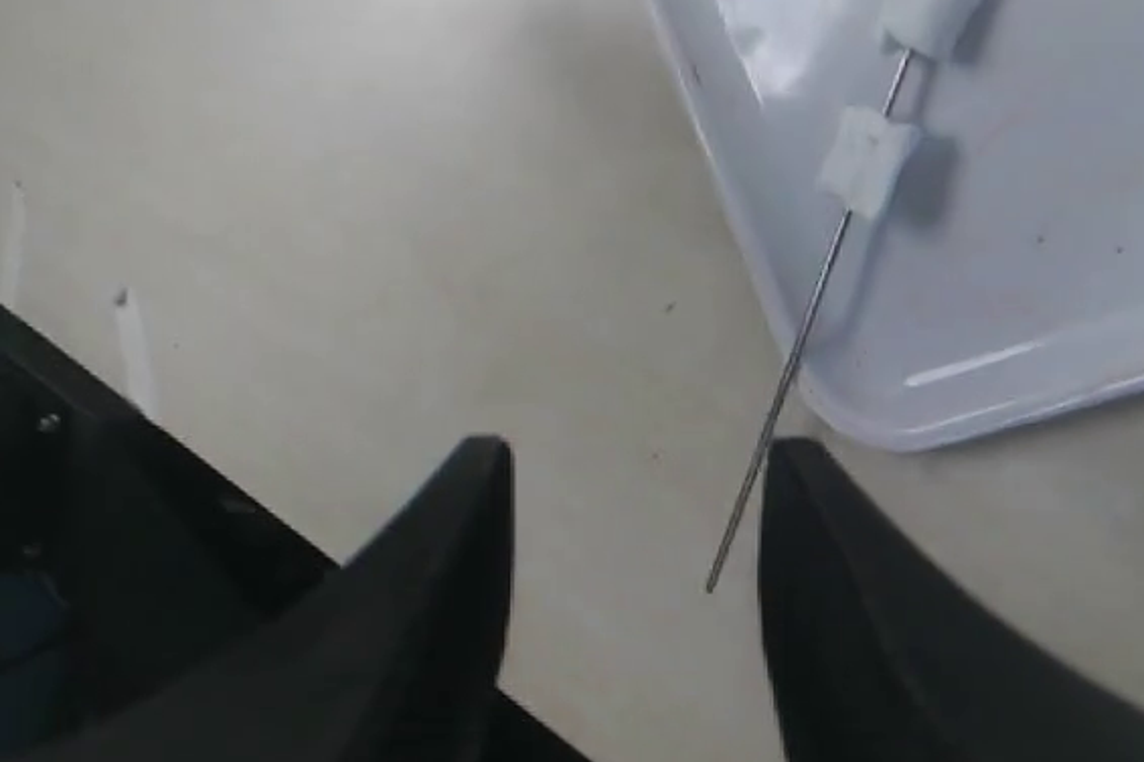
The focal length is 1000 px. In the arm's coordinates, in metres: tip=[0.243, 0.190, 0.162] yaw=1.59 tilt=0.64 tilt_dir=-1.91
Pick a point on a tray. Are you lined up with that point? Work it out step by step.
Tray: pixel (1086, 244)
Where the gripper would land, going straight down: (1004, 300)
Error right in the picture ≈ 0.018 m
Error up in the picture ≈ 0.017 m
Picture right, in the arm's axes = (cos(yaw), sin(yaw)) = (cos(1.59), sin(1.59)) = (-0.019, 1.000)
Picture up, in the arm's axes = (-sin(yaw), cos(yaw)) = (-1.000, -0.019)
Move = error right × picture right + error up × picture up = 0.018 × (-0.019, 1.000) + 0.017 × (-1.000, -0.019) = (-0.017, 0.018) m
New position = tip + move = (0.243, 0.190) + (-0.017, 0.018) = (0.226, 0.208) m
Length of the move = √((-0.017)² + 0.018²) = 0.025 m
Lined up (within 0.02 m)? 0.025 ≥ 0.02, so no
